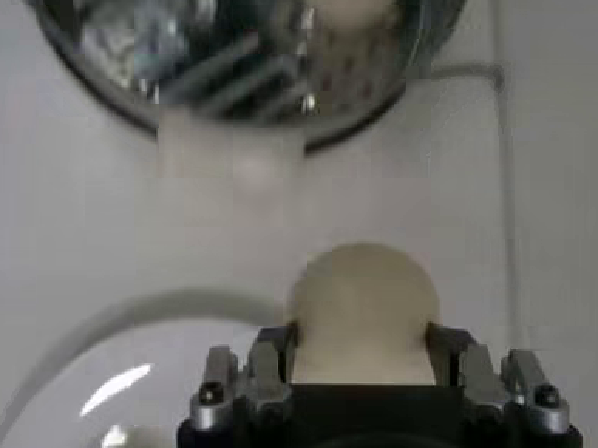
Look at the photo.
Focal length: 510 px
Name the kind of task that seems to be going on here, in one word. Cooking
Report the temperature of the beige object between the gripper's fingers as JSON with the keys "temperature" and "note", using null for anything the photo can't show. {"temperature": null, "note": "can't tell from the photo"}
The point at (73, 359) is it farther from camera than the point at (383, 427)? Yes
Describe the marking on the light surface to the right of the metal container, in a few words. A thin grey line
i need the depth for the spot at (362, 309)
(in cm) ~22.6 cm
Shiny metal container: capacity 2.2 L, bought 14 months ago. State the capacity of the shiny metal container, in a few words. 2.2 L
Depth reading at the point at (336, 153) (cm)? ~53.2 cm
